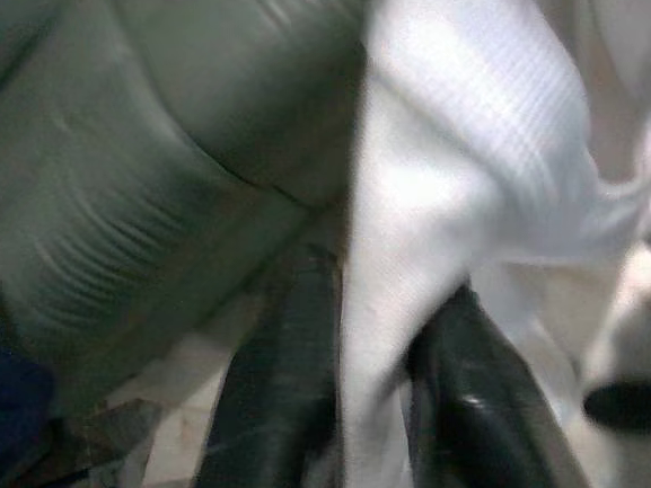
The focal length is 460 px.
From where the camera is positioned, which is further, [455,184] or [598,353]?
[598,353]

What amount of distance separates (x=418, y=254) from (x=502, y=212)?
0.048ft

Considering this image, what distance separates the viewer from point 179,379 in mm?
901

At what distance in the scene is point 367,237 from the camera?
63 millimetres

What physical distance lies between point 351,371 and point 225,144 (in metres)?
0.49

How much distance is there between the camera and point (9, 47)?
85.1cm

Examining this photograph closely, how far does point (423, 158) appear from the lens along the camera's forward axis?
0.06m

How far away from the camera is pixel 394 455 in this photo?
71 mm

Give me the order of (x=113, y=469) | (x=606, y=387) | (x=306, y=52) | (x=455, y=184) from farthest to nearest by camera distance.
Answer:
(x=113, y=469) → (x=606, y=387) → (x=306, y=52) → (x=455, y=184)

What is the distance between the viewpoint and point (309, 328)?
0.201 feet

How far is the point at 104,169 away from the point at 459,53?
550mm

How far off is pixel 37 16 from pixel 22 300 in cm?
58.8

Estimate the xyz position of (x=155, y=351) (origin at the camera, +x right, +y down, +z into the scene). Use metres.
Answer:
(-0.302, 0.191, 0.819)

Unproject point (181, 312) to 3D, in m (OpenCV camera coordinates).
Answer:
(-0.245, 0.117, 0.783)

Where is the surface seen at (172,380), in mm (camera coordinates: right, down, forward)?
(-302, 269, 908)

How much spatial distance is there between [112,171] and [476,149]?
0.54 meters

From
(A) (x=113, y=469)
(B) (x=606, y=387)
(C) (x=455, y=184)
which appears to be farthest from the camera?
(A) (x=113, y=469)

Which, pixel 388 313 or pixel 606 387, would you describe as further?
pixel 606 387

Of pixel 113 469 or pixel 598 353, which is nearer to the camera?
pixel 598 353

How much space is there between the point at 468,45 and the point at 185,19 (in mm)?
579

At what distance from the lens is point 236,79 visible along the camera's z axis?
49.5 centimetres

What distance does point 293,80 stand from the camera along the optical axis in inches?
19.80

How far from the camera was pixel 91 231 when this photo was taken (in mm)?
541
